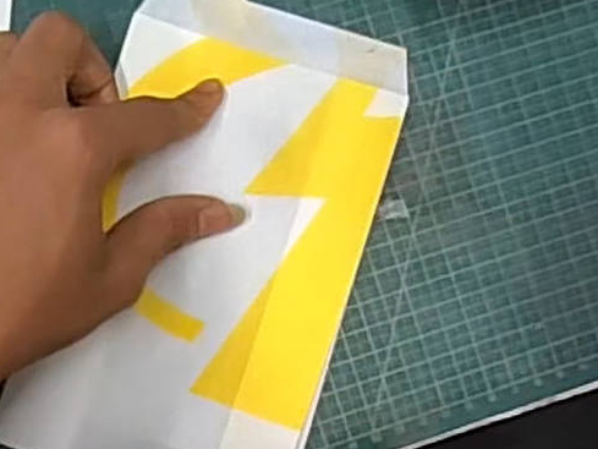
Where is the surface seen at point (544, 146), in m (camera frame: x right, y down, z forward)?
(0.101, -0.032, 0.376)

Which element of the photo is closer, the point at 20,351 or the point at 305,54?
the point at 20,351

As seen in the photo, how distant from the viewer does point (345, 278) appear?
1.179 feet

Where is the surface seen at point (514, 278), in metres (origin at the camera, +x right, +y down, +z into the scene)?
(0.088, 0.022, 0.371)

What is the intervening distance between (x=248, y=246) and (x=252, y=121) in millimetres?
50

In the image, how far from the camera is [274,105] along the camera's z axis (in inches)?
14.39

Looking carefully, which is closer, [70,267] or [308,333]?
[70,267]

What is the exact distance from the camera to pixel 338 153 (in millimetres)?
358

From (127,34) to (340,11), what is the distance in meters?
0.086

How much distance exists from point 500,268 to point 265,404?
110 mm

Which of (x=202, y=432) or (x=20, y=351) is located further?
(x=202, y=432)

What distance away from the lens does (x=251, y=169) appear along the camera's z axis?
1.190 feet

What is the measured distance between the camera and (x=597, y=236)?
14.77 inches

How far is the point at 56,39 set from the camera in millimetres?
320

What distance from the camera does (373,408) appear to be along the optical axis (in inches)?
14.24

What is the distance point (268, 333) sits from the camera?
1.174 ft

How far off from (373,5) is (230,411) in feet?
0.569

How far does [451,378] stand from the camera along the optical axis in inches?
14.38

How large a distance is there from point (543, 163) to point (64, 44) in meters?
0.195

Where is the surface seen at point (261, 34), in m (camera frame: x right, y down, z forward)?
(-0.015, -0.076, 0.367)

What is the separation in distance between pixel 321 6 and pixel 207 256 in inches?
4.39
